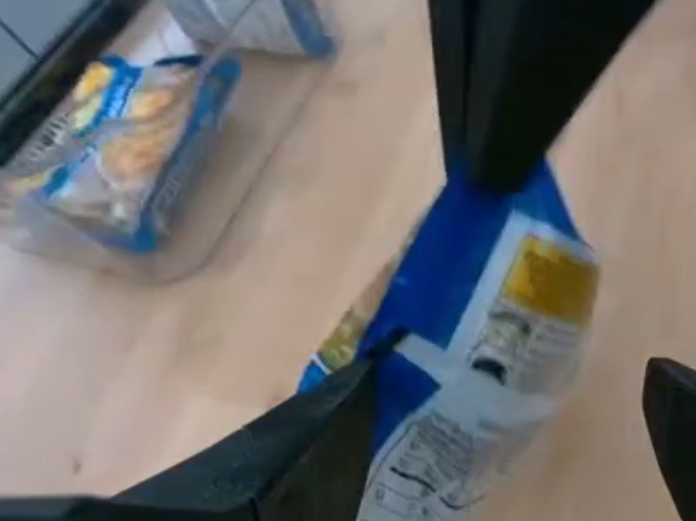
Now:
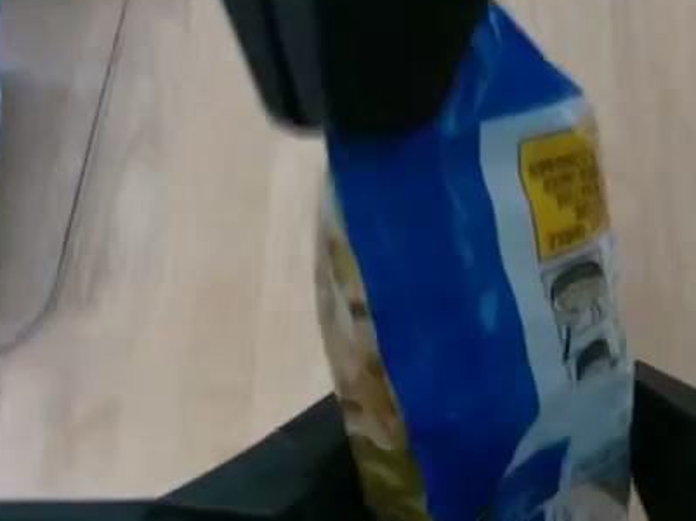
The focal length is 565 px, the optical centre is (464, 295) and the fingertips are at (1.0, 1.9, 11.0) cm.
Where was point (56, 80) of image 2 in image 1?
[255, 122]
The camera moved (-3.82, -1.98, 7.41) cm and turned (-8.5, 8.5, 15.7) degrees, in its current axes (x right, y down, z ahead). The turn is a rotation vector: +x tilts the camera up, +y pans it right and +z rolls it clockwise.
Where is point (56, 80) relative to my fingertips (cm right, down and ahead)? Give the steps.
Match in image 1: (255, 122)
Lens distortion: small, but the shift is too small to rely on once the turn is undone
Depth ≈ 24.5 cm
Right of the camera ≈ -18.0 cm
Down from the camera ≈ -9.5 cm
Offset = (right, down, depth) - fingertips = (-18.0, -9.5, 24.5) - (1.0, 1.9, 11.0) = (-19.0, -11.4, 13.5) cm
Would the fingertips close on that exact spot? no
